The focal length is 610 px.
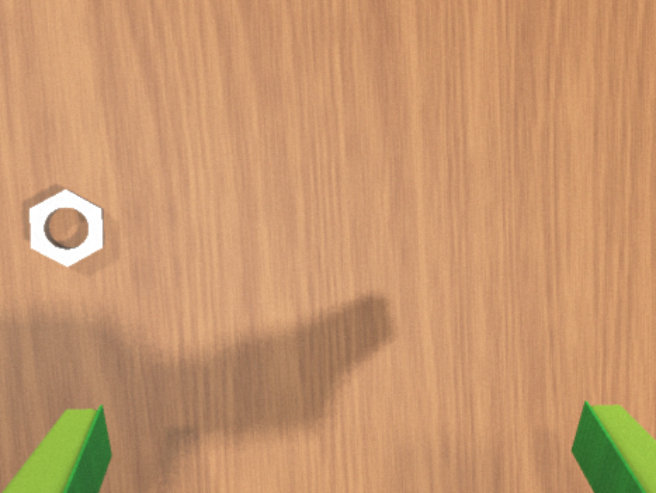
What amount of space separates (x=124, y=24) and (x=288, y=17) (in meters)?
0.043

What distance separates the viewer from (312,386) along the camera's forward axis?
175 millimetres

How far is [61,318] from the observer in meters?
0.154

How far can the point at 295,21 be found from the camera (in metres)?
0.165

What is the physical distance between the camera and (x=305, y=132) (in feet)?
0.552

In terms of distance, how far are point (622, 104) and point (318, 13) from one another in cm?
10.2

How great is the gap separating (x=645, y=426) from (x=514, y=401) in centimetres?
5.2

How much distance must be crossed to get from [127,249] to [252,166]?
0.040 metres

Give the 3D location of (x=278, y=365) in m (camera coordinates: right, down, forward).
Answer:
(-0.014, 0.034, 0.171)

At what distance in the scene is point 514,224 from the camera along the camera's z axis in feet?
0.619

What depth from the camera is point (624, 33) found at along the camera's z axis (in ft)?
0.637

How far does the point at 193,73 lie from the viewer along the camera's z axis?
159 mm

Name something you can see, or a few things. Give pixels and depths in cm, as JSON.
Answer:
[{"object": "nut", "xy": [45, 236], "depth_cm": 14.4}]

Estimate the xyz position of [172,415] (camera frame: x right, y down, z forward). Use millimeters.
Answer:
(-43, 46, 164)

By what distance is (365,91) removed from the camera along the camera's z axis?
172 millimetres
